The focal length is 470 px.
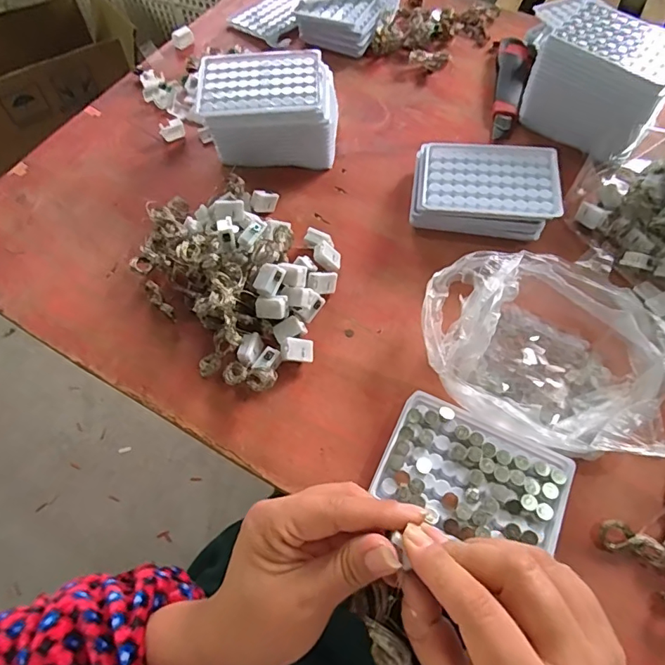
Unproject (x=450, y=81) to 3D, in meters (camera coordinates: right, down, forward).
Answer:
(0.149, -0.317, 0.599)

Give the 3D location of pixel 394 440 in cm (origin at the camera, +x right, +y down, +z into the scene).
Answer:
(4.8, 8.3, 36.5)

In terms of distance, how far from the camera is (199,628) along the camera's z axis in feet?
0.813

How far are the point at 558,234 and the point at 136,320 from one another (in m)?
0.427

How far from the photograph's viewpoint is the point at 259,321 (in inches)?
16.38

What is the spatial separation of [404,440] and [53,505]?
2.589 ft

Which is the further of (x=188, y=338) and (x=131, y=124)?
(x=131, y=124)

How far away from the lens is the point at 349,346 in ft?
1.410

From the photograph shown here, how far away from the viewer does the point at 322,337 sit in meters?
0.432

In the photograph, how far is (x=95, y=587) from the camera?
0.971ft

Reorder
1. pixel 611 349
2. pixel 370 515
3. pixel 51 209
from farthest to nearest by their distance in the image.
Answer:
pixel 51 209
pixel 611 349
pixel 370 515

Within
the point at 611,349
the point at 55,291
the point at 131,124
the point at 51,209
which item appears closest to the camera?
the point at 611,349

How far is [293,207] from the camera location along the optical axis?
0.508 meters

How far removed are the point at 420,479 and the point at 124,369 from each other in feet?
0.884

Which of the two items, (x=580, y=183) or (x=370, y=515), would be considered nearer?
(x=370, y=515)

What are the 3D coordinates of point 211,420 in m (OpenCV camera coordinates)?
(-0.101, 0.073, 0.395)

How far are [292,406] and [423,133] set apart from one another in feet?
1.218

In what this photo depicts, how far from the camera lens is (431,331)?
39.1cm

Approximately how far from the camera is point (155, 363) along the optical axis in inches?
16.59

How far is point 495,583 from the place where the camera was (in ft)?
0.673

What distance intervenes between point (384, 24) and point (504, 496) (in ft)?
1.938

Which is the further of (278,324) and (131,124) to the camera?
(131,124)

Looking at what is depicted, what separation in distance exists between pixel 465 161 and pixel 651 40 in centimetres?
22.8
